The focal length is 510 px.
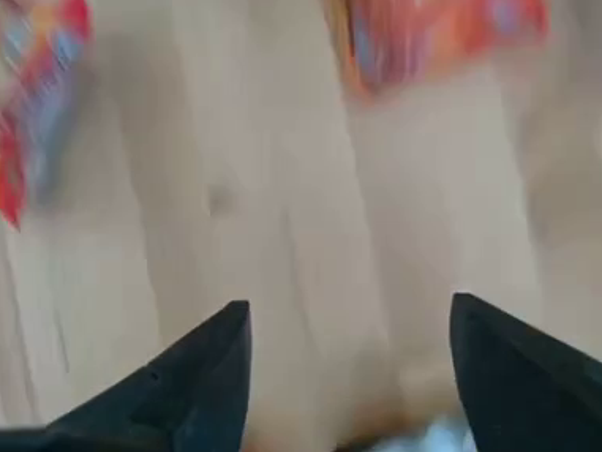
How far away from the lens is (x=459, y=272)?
30.5 cm

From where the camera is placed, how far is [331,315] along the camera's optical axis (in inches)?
12.26

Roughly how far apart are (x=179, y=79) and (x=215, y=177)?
0.065 meters

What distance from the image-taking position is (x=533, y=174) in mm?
301

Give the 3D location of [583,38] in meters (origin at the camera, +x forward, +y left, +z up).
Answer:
(0.300, -0.164, 0.108)

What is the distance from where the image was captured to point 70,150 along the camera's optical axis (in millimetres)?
329

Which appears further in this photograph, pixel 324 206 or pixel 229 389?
pixel 324 206

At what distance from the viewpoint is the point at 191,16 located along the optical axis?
1.060ft

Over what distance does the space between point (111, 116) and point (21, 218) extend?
8.9cm

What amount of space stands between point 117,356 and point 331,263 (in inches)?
5.82

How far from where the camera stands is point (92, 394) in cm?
32.5

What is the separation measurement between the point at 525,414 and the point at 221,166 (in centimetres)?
26.5

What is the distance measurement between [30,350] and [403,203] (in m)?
0.255

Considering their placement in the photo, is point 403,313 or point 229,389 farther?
point 403,313

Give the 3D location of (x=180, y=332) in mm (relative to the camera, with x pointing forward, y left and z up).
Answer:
(320, 75, -67)

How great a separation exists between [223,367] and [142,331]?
0.864 ft

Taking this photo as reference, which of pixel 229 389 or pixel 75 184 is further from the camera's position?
pixel 75 184

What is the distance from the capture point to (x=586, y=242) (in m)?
0.298

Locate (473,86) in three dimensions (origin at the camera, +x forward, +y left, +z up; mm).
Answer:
(306, -101, 82)

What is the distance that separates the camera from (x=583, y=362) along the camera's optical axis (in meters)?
0.074

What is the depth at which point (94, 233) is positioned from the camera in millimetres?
327
